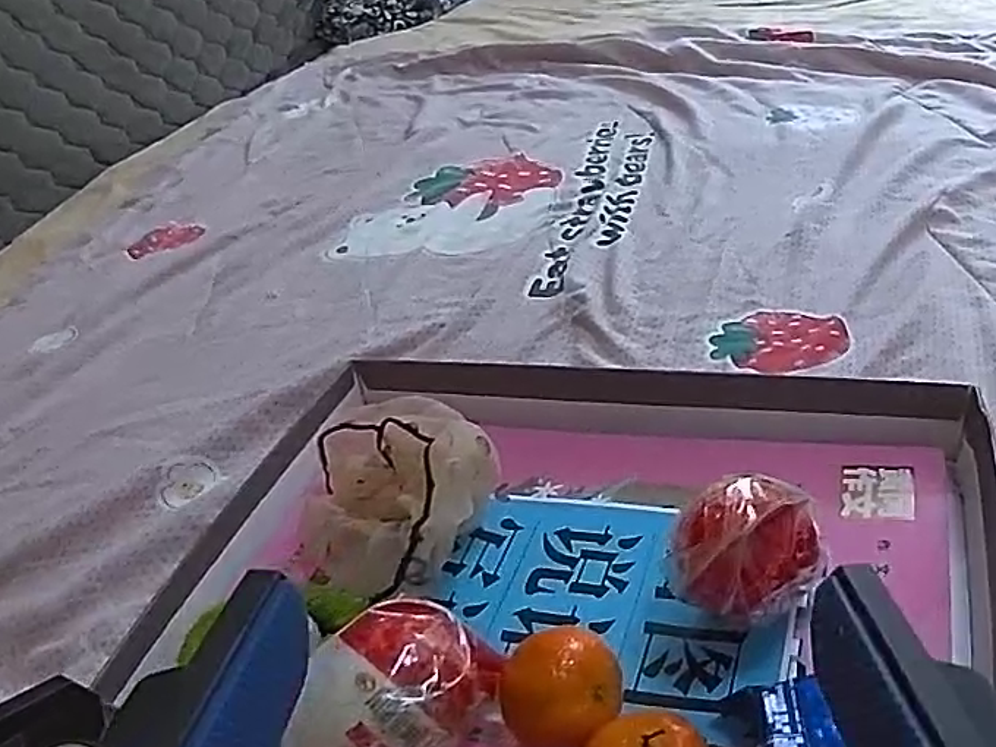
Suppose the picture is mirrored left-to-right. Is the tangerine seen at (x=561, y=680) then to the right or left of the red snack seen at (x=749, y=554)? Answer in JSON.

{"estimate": "right"}

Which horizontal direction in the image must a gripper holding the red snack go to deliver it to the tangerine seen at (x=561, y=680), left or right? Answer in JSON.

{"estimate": "left"}

